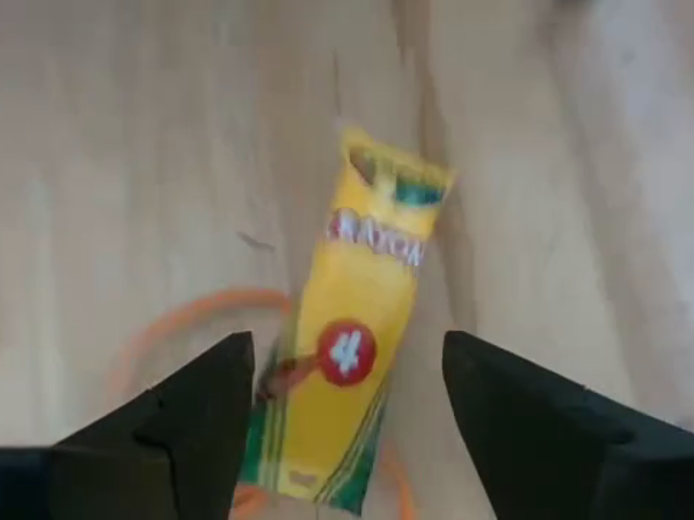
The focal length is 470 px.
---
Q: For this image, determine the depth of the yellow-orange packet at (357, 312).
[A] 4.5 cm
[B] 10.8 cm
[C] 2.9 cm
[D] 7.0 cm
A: B
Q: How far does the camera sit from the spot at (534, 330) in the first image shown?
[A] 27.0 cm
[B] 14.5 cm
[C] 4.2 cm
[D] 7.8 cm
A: B
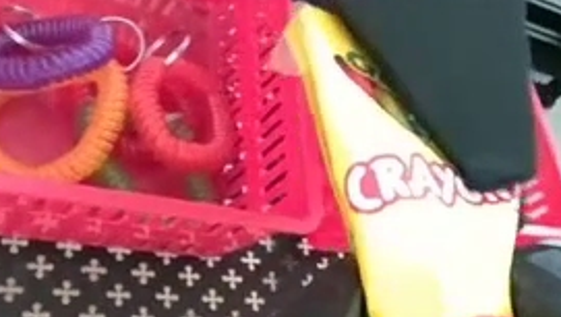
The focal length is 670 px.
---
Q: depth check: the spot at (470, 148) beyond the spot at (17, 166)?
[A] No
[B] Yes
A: A
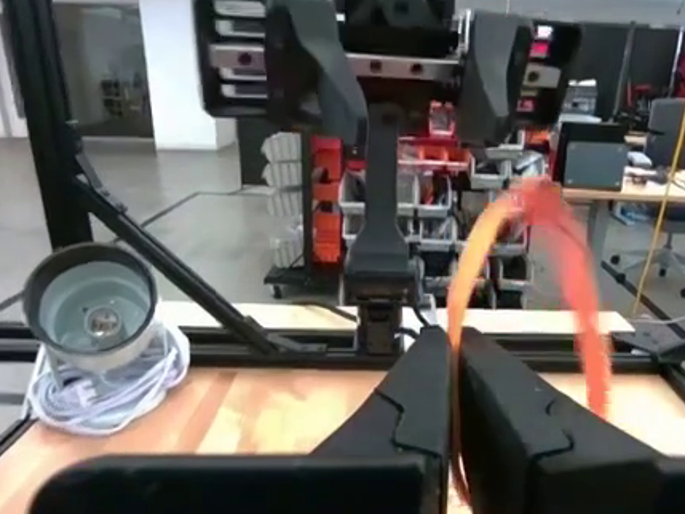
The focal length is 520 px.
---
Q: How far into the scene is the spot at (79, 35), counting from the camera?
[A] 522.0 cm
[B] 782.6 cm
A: A
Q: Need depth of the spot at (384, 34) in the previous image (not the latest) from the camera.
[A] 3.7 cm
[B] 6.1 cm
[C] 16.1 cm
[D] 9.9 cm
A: D
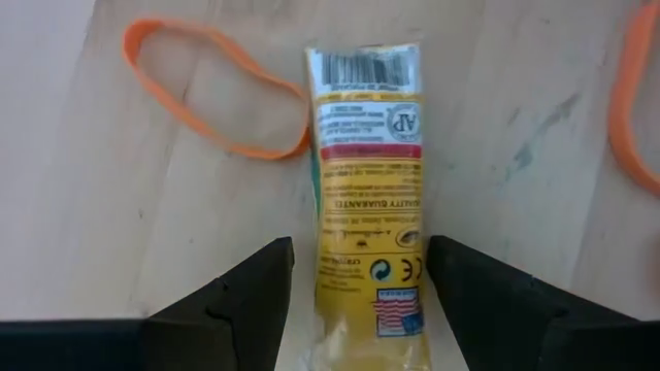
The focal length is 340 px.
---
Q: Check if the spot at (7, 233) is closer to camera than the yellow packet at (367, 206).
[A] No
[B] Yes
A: A
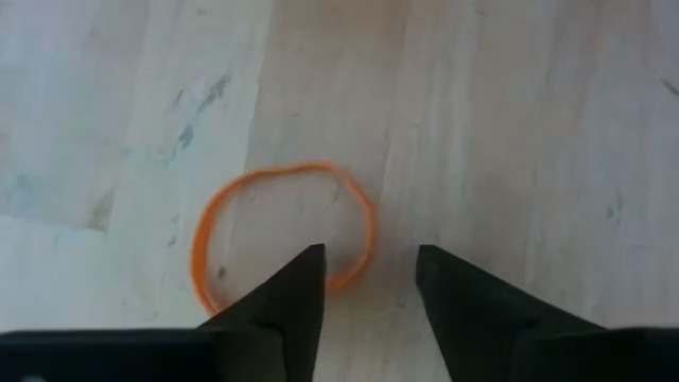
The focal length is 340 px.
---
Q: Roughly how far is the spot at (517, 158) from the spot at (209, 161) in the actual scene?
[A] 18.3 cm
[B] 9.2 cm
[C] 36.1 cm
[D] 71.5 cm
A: B
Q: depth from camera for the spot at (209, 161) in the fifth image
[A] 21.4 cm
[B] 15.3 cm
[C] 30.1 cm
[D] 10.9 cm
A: D
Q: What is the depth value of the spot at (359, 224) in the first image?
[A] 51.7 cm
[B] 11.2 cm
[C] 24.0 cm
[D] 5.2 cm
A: B
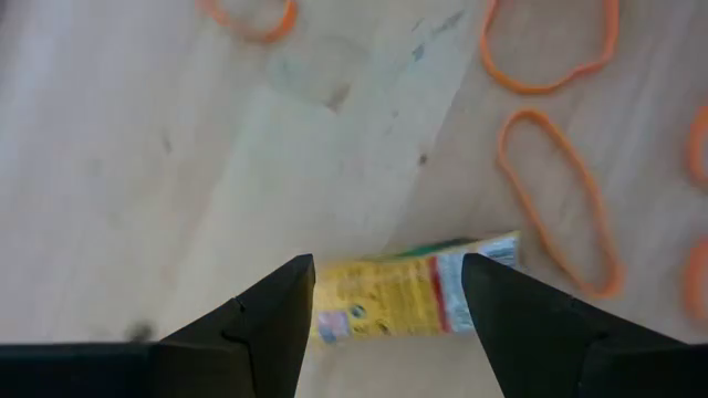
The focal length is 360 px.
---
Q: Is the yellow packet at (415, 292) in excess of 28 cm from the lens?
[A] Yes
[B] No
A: B
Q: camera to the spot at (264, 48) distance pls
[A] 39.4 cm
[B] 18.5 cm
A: B
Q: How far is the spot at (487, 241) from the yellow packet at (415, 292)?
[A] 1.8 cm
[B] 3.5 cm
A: B
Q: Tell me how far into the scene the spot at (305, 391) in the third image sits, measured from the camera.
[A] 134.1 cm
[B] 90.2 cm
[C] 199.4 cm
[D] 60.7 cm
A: D
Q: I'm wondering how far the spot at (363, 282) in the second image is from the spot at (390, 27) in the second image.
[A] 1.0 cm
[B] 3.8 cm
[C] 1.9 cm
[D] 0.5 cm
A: B
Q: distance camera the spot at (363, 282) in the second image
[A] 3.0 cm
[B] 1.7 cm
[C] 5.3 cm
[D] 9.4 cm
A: D
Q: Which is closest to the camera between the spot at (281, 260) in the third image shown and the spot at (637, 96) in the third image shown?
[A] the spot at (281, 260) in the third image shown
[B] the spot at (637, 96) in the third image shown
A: A
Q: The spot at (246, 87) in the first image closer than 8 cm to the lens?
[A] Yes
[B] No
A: B
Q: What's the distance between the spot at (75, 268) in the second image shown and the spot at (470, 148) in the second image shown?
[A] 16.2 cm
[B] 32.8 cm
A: A
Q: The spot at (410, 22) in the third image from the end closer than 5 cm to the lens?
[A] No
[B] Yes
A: A
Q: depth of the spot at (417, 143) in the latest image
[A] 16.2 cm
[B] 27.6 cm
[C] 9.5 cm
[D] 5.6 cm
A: A
